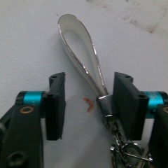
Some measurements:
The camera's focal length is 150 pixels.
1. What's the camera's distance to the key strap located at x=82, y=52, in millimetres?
I'd say 130 mm.
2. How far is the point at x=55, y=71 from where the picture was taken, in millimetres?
I'd estimate 121 mm.
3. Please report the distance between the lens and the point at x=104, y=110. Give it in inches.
That's 3.5 in.
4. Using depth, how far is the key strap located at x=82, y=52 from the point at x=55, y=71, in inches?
approx 1.1 in
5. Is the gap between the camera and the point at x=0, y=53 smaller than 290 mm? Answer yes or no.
yes
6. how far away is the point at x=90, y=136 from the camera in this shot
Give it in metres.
It's roughly 0.102 m from the lens.
